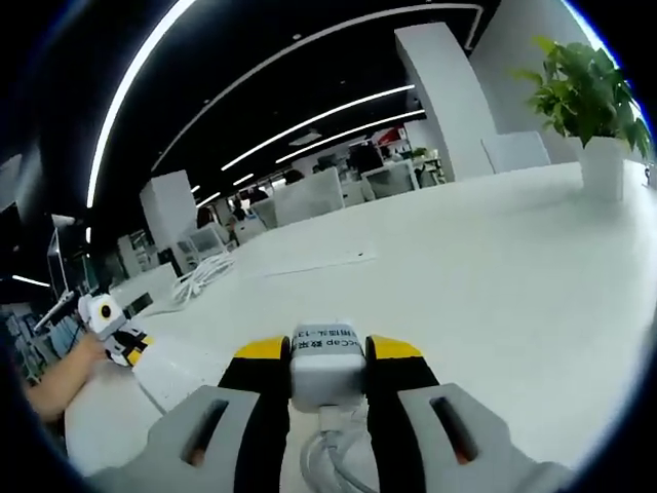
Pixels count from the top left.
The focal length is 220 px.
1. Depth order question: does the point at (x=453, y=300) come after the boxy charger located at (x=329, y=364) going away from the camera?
yes
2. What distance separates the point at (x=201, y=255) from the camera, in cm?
The depth is 285.1 centimetres.
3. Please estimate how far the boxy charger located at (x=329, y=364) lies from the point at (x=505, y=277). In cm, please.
It's about 20.9 centimetres.
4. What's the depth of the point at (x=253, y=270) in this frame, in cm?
Looks like 52.0 centimetres.
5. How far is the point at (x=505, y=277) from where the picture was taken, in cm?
It's roughly 17.3 centimetres from the lens.
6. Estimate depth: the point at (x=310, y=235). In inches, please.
I'd estimate 26.1 inches.
